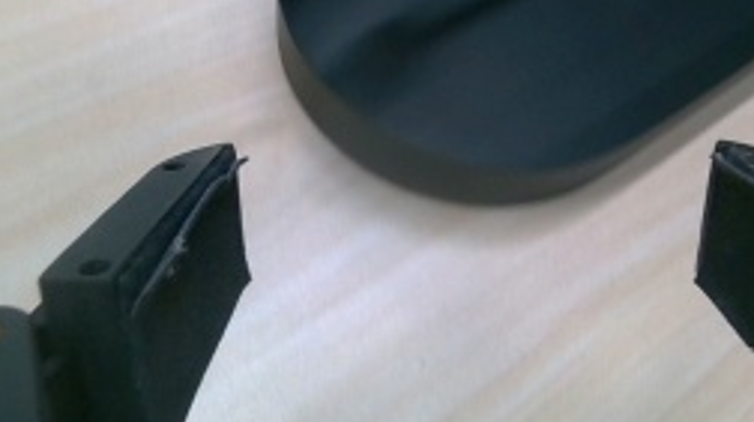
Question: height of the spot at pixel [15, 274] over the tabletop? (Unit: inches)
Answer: 0.0

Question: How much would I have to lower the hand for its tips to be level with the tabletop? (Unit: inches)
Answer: 3.8

